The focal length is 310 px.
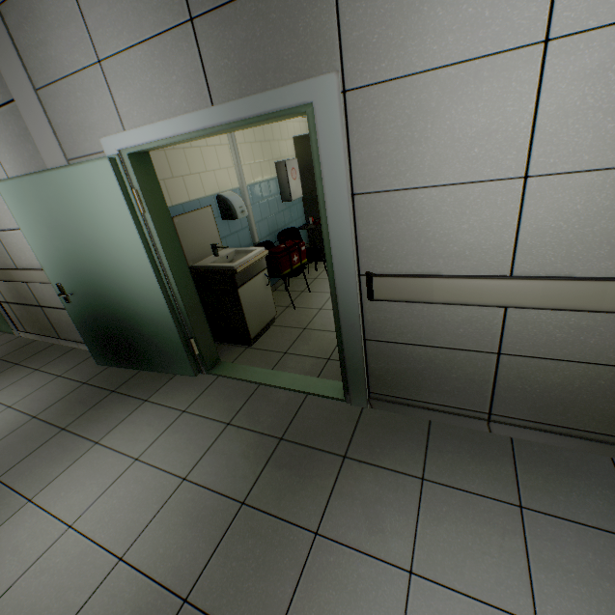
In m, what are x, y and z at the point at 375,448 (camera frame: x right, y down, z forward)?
(0.47, 0.97, 2.12)

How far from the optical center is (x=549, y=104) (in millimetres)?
1257

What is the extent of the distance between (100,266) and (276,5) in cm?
244

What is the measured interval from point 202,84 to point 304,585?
9.02 ft

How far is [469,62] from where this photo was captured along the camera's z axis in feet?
4.25

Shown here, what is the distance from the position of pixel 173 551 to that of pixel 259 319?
2.22m

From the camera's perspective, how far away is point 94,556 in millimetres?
1786

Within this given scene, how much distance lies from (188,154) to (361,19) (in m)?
2.41

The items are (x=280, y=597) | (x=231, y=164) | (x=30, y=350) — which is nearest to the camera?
(x=280, y=597)

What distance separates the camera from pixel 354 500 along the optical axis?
1836mm

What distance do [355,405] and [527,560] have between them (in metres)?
1.28

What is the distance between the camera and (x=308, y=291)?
4691mm

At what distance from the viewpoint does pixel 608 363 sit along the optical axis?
1615mm

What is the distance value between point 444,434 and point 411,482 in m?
0.44

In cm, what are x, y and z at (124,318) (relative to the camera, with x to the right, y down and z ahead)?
(-181, 11, 306)

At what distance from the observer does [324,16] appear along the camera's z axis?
142 centimetres

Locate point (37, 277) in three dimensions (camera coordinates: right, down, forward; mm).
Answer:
(-3196, -352, 3660)

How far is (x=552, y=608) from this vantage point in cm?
131

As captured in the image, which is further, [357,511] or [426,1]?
[357,511]

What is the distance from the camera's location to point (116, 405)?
9.78ft

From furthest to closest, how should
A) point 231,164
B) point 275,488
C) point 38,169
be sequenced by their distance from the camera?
point 231,164, point 38,169, point 275,488

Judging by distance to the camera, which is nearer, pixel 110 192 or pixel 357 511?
pixel 357 511

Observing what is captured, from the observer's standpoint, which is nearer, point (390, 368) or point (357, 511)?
point (357, 511)
